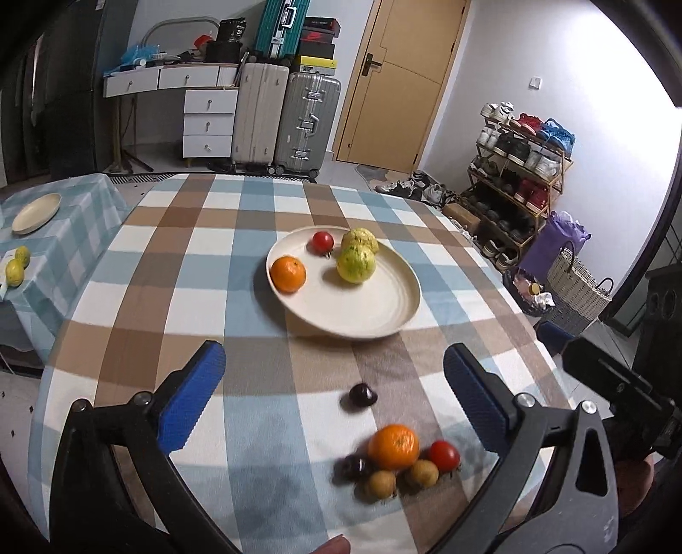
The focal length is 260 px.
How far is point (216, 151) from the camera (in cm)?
152.4
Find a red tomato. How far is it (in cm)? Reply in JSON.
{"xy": [443, 454], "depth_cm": 16.8}
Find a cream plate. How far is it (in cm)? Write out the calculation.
Pixel: (375, 308)
Edges: (269, 252), (415, 312)
Size in pixels = √((415 - 269)² + (312 - 252)²) = 158 px
Actual size ≈ 19.6 cm
Depth = focal length × actual size / size in pixels = 260 × 19.6 / 158 = 32.3 cm
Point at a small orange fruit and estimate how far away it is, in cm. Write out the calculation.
Pixel: (287, 272)
Edges: (275, 261), (300, 286)
Size in pixels = √((300 - 275)² + (286 - 261)²) = 35 px
Actual size ≈ 4.1 cm
Depth = focal length × actual size / size in pixels = 260 × 4.1 / 35 = 30.5 cm
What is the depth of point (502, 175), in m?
1.440
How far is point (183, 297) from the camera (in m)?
0.264
